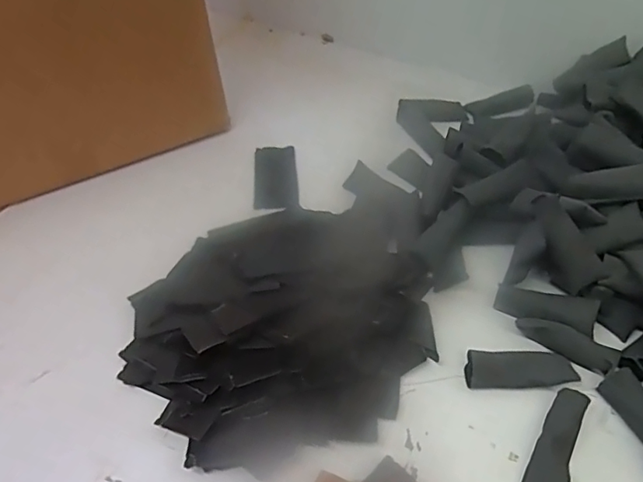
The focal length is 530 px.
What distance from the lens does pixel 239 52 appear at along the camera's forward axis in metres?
0.998

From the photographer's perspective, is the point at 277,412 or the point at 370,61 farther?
the point at 370,61

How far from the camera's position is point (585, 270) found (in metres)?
0.522

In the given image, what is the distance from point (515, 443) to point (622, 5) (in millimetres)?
720

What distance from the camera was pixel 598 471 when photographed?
0.441 m

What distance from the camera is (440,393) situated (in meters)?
0.496

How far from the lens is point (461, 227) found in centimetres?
61.4

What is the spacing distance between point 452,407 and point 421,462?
62mm

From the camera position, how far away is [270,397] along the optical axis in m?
0.477

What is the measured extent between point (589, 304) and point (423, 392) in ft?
0.663

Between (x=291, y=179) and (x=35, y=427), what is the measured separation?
1.328 feet

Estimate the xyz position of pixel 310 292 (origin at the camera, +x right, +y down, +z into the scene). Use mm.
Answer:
(-10, 52, 523)

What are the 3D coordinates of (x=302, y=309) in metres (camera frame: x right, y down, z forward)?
(-0.018, 0.066, 0.511)

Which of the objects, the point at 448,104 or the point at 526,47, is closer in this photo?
the point at 448,104

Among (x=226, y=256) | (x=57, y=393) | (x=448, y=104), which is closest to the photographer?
(x=57, y=393)

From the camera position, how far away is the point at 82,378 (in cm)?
52.6

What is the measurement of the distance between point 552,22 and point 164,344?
0.786m

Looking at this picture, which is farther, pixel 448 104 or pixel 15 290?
pixel 448 104

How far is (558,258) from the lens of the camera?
522 millimetres

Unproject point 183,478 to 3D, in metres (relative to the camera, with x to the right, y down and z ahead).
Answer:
(-0.117, 0.202, 0.449)

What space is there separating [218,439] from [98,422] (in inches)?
4.64

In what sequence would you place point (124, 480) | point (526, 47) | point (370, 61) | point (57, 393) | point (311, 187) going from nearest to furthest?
point (124, 480)
point (57, 393)
point (311, 187)
point (526, 47)
point (370, 61)

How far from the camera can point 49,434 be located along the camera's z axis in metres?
0.490
